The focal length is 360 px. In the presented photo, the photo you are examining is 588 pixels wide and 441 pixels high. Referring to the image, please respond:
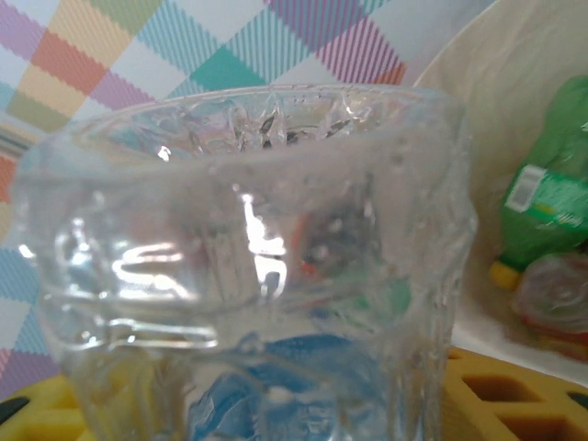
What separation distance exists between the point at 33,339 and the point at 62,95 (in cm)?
46.2

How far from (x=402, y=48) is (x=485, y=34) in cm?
22.4

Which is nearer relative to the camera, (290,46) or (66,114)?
(290,46)

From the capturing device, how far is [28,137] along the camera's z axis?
28.62 inches

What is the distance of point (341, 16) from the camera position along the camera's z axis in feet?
1.444

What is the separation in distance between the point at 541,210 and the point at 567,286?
52mm

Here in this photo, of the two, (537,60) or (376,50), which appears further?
(376,50)

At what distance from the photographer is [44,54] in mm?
537

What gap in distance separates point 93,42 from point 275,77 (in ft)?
0.863

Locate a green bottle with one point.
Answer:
[548,197]

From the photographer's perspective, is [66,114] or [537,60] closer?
[537,60]

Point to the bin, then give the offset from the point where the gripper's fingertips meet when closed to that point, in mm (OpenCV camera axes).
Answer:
[514, 87], offset (194, -152, 218)

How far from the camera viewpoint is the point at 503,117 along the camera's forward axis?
13.04 inches

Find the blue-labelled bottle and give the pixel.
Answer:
[248, 266]

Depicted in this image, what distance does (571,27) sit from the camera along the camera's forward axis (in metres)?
0.264

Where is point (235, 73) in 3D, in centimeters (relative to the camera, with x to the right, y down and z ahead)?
(-8.1, -22.0, 53.6)

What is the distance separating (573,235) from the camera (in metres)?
0.246

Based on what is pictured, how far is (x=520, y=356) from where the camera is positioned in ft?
0.544

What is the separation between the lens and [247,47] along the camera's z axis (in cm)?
49.3

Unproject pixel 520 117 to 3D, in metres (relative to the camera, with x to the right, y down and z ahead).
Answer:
(0.216, -0.098, 0.334)
